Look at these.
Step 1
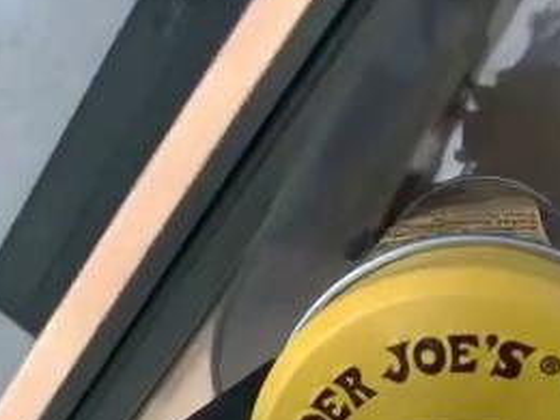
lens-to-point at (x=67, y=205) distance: 0.642 m.
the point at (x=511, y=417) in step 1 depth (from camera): 0.063 m.
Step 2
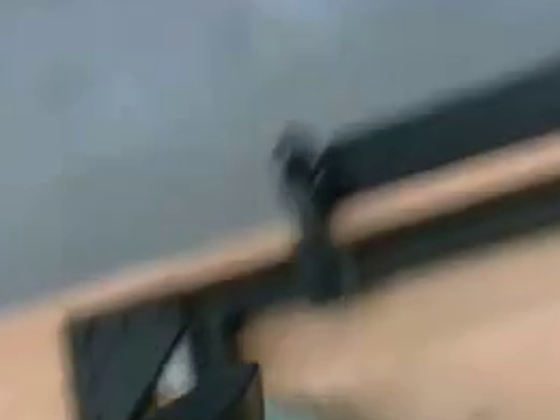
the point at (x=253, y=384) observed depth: 0.098 m.
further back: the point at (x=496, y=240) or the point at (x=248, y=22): The point at (x=248, y=22).
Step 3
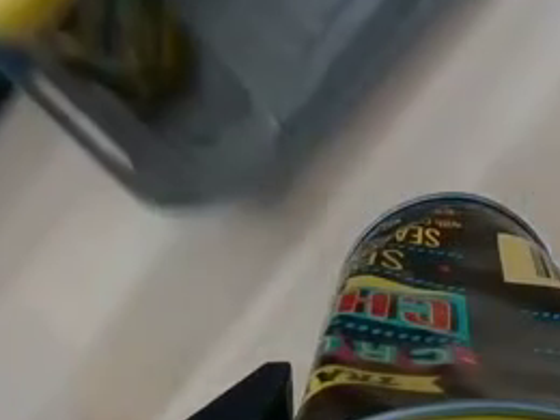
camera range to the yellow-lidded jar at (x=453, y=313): 0.081 m.
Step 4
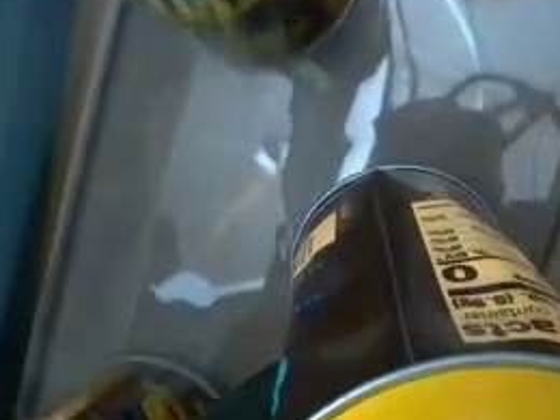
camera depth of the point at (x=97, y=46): 0.180 m.
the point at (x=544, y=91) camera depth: 0.159 m.
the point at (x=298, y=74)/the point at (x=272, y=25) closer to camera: The point at (x=272, y=25).
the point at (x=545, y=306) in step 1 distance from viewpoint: 0.061 m.
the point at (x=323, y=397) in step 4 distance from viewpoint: 0.066 m.
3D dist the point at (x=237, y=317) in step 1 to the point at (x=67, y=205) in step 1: 0.479 m.
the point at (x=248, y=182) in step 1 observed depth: 0.182 m.
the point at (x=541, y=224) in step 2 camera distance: 0.276 m.
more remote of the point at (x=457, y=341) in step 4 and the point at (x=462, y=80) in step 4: The point at (x=462, y=80) in step 4.
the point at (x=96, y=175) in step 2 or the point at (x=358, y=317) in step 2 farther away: The point at (x=96, y=175) in step 2.
